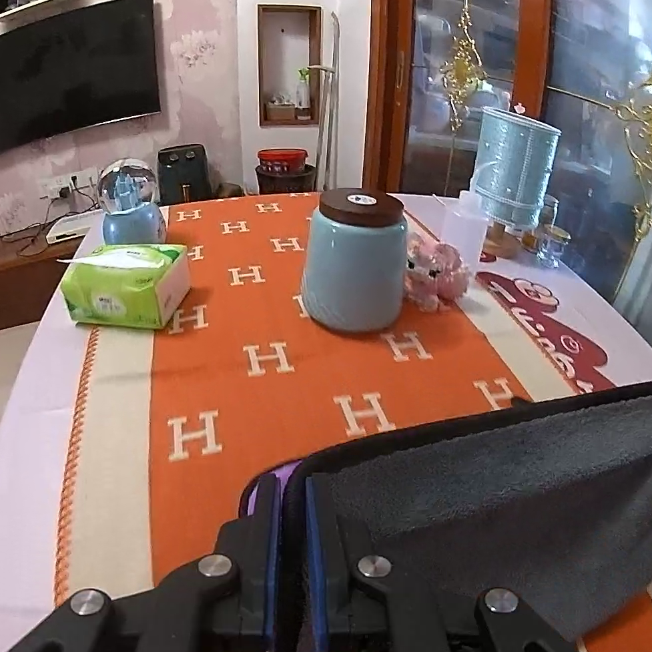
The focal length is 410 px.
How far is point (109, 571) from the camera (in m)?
0.253
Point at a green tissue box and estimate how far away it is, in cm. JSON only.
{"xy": [125, 284], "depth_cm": 42.0}
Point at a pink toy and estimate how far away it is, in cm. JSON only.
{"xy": [437, 278], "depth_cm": 46.3}
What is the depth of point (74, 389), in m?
0.386
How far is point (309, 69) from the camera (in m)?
1.503
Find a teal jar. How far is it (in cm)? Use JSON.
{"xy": [355, 251], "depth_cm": 37.9}
